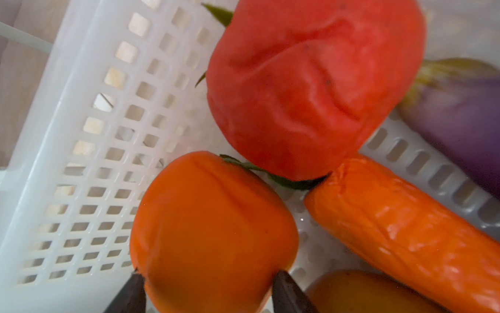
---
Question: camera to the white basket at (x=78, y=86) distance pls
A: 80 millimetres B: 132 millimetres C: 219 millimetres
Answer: A: 80 millimetres

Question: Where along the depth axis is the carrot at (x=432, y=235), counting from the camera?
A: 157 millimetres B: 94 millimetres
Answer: B: 94 millimetres

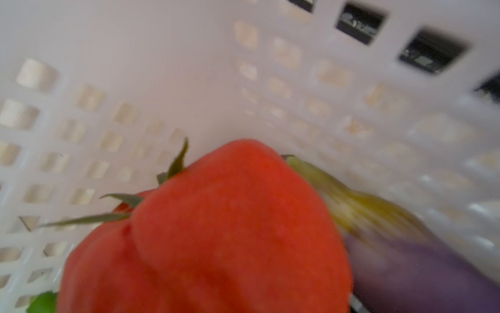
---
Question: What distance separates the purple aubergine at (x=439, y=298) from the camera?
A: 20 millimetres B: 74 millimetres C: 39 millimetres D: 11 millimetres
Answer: B: 74 millimetres

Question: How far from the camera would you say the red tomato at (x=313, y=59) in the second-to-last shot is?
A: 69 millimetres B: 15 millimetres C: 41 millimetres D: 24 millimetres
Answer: A: 69 millimetres

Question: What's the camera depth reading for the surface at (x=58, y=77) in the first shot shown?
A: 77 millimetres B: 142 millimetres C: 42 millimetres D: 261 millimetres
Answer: A: 77 millimetres

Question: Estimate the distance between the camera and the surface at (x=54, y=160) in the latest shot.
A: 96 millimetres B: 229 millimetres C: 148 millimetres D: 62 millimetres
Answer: D: 62 millimetres

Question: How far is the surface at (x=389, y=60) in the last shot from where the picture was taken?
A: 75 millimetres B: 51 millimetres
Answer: B: 51 millimetres

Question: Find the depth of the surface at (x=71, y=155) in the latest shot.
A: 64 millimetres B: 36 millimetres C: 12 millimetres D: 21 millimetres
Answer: A: 64 millimetres

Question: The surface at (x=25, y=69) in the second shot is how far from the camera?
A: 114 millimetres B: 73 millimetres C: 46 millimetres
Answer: C: 46 millimetres

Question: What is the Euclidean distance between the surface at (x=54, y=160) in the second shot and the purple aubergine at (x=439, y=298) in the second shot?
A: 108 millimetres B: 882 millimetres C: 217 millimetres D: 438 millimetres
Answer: A: 108 millimetres

